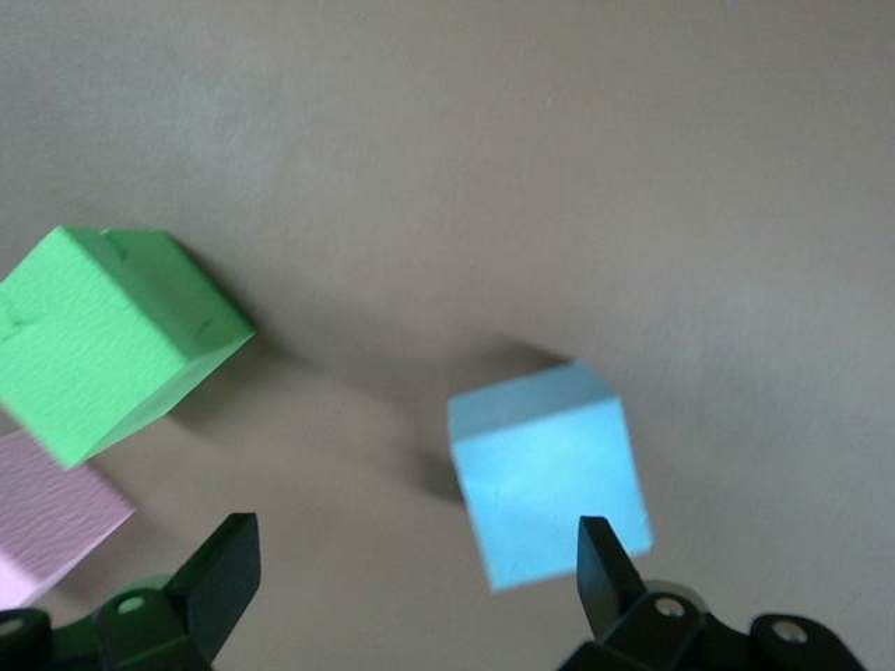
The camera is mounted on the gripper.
> The light blue matte cube located at (541, 455), left or right of the fingertips, and how much (inches)?
right 1.6
> Shift needed to aim at the green cube located at (113, 325), excluding any forward motion (inches)?
left 4.0; up 2.6
> What forward distance along the gripper's axis separates the fingertips from the light blue matte cube located at (541, 455) (inches)?
1.0
> Do you need to move left to be aligned with the pink block? (yes/no)
yes
> In the wrist image, what vertical offset does the light blue matte cube located at (541, 455) have from the end effector's pointing axis (inches)?
up 0.8
> Forward distance along the gripper's pointing direction, fingertips to the pink block (inches)?
2.3
